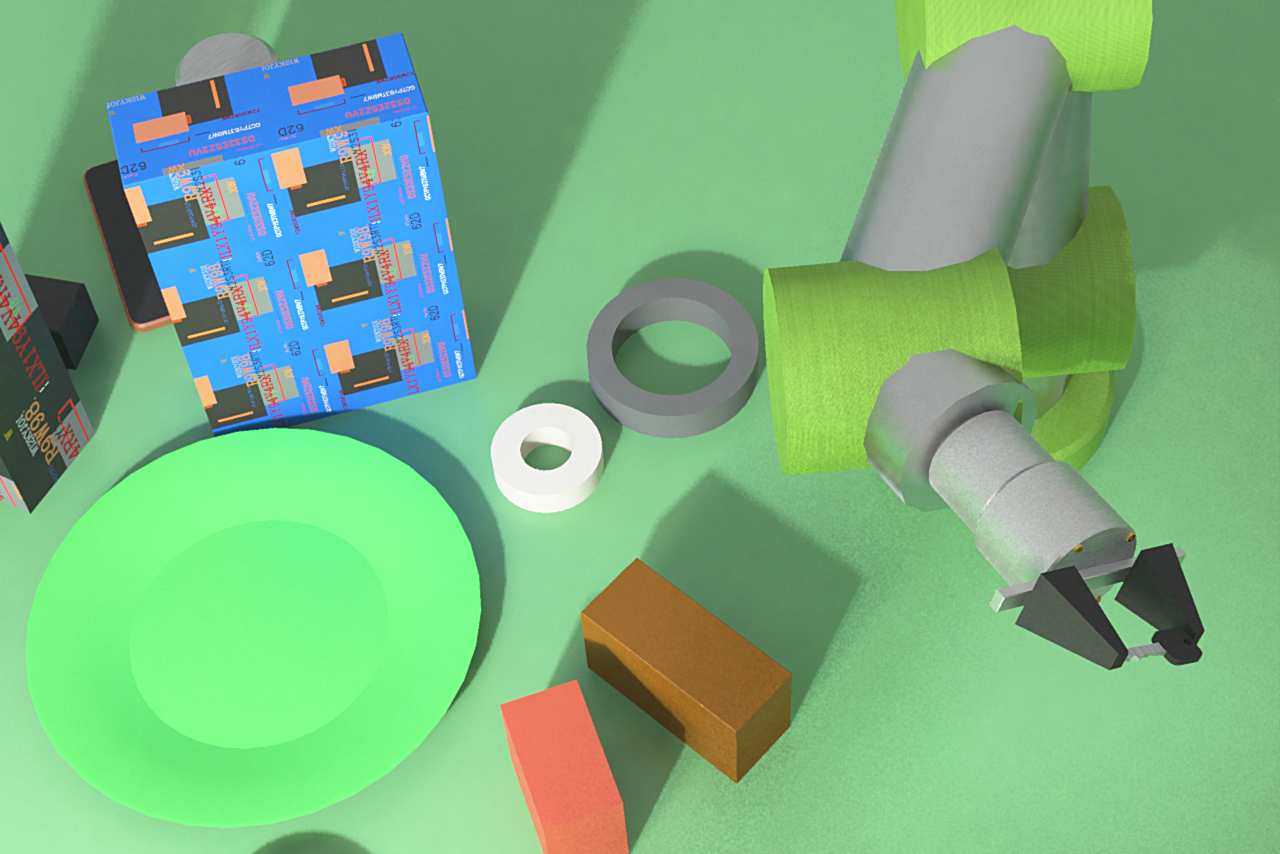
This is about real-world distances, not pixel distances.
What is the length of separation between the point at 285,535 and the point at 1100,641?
0.540 m

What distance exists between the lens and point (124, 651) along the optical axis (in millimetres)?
1250

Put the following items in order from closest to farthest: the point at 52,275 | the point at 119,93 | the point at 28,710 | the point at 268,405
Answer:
the point at 28,710
the point at 268,405
the point at 52,275
the point at 119,93

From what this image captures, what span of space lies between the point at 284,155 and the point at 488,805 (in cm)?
37.4

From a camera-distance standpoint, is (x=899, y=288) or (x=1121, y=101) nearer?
(x=899, y=288)

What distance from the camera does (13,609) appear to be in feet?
4.184

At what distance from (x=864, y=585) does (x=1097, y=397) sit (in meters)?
0.182

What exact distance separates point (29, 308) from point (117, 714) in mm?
238

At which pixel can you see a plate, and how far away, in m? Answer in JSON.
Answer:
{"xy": [253, 627], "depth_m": 1.256}

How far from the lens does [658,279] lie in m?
1.365

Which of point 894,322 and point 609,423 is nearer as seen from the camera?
point 894,322

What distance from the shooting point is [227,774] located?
3.927ft

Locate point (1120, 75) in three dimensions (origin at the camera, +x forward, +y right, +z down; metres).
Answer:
(1.122, 0.252, -0.184)

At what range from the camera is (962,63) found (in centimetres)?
109.1

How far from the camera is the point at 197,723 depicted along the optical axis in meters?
1.222

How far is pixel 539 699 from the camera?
114.8cm

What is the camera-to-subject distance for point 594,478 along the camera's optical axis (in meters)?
1.297

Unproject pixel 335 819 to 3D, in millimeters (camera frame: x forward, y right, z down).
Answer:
(1189, -169, 218)
